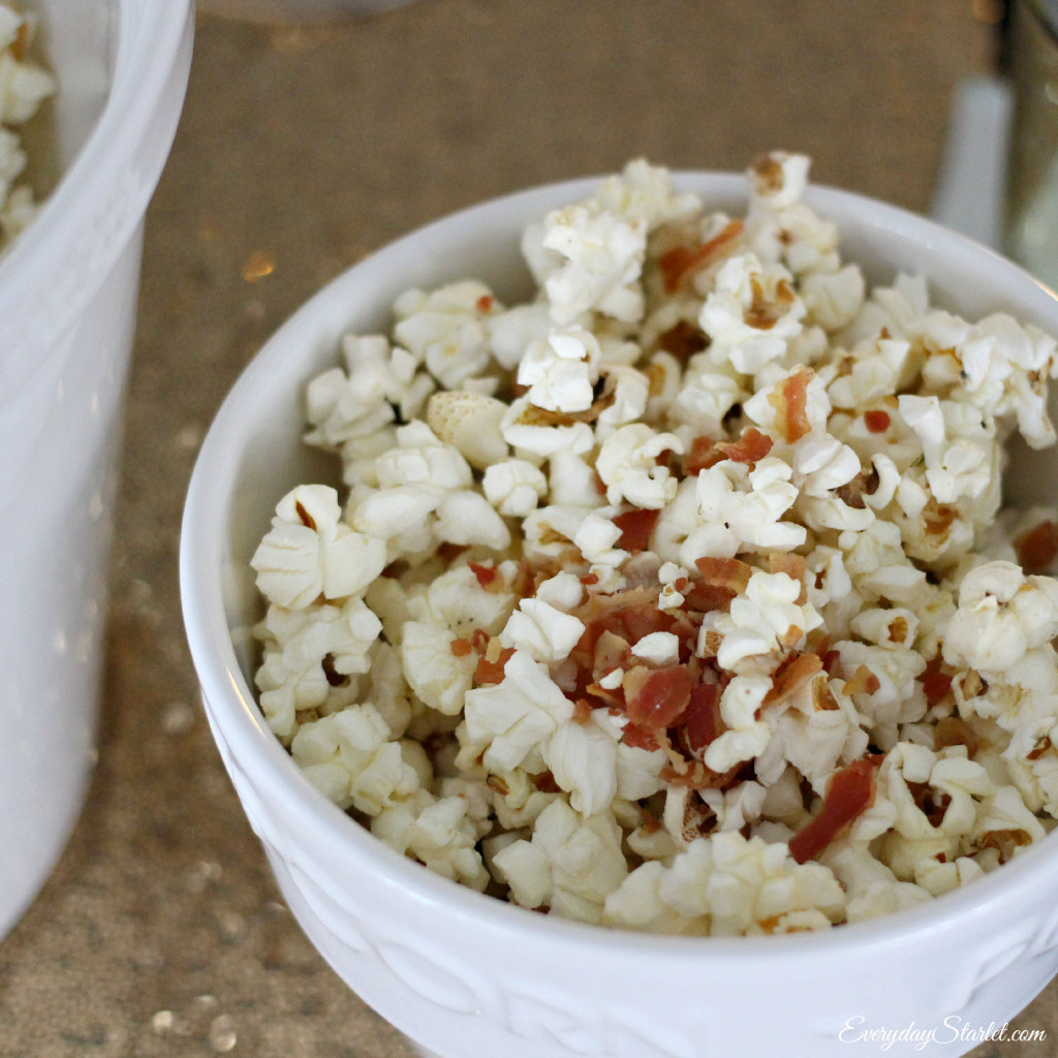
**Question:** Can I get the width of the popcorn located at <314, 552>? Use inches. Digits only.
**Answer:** 0.9

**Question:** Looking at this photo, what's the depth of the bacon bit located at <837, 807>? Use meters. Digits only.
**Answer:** 0.312

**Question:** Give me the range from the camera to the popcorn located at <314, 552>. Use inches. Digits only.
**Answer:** 13.0

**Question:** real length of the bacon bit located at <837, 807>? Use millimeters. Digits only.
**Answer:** 21

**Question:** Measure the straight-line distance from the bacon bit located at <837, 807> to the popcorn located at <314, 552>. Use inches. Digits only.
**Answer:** 3.8

